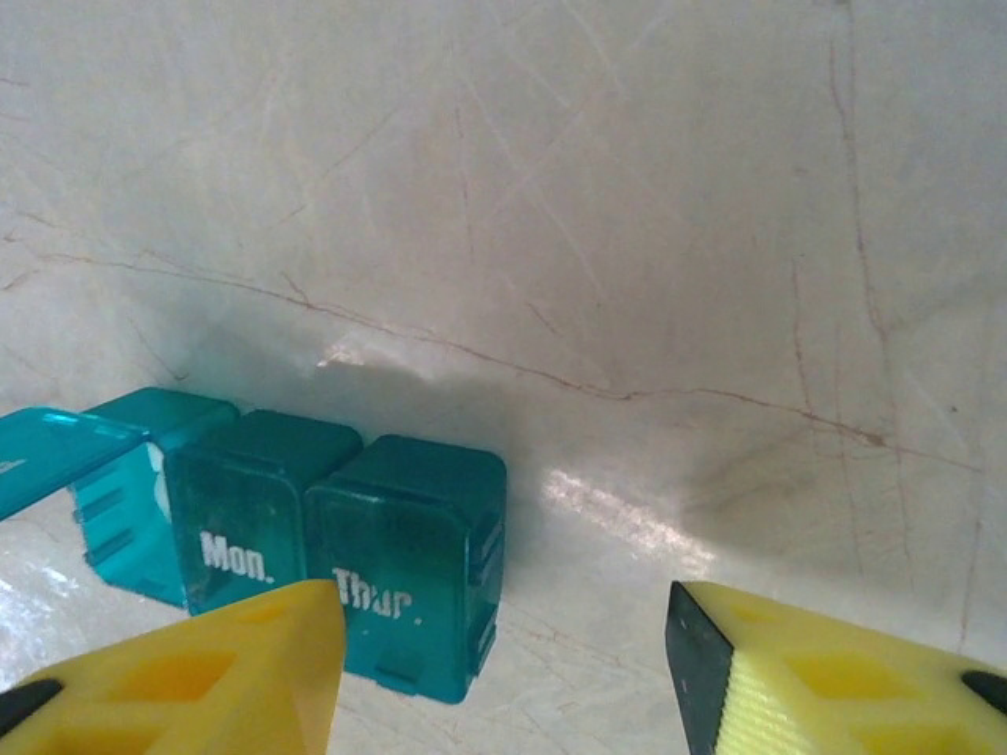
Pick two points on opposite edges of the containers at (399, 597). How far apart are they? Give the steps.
True size ≈ 4.4 cm
Edge pixels: (393, 689), (410, 438)
Size in pixels = sqrt((410 - 393)^2 + (689 - 438)^2) = 252 px
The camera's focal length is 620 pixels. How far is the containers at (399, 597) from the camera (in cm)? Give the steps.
Distance from the camera = focal length * true size / size in pixels = 620 * 4.4 / 252 = 10.8 cm
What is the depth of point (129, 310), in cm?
12.9
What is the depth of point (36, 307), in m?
0.14
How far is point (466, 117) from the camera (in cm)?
9.3
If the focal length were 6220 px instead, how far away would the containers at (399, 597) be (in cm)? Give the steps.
Distance from the camera = focal length * true size / size in pixels = 6220 * 4.4 / 252 = 108.6 cm
